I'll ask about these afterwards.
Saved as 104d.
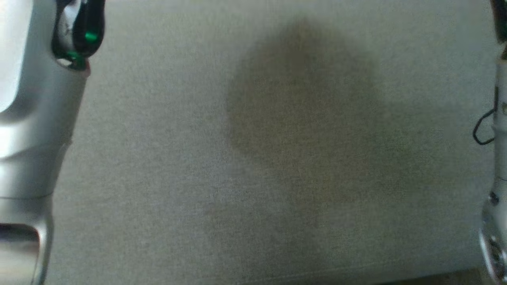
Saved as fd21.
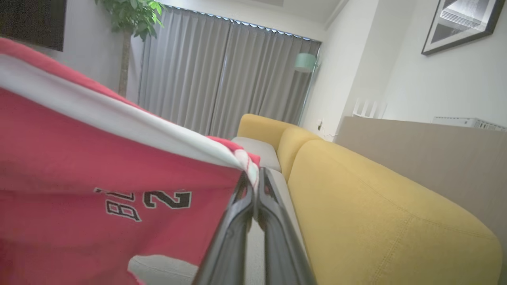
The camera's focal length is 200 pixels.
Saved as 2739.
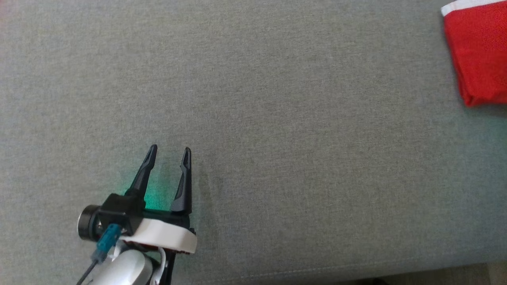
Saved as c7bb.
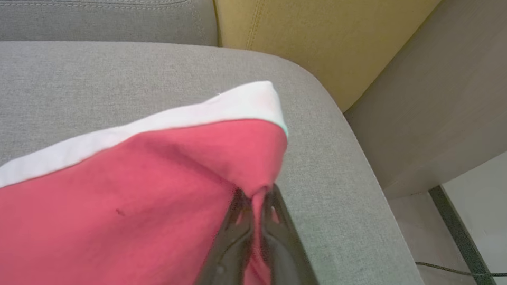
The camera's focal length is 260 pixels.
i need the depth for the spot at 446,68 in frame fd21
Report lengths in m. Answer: About 1.02 m from the camera.
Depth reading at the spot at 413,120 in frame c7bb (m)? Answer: 0.48 m.
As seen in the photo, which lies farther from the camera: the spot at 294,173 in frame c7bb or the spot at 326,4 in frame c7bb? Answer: I think the spot at 326,4 in frame c7bb.
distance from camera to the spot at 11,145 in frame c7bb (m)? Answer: About 0.17 m.
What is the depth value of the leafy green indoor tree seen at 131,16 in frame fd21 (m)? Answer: Roughly 2.45 m from the viewpoint.
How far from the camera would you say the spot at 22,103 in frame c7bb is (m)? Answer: Approximately 0.20 m.
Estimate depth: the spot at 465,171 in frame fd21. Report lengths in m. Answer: About 0.55 m.
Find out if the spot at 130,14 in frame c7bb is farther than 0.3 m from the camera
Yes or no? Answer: yes
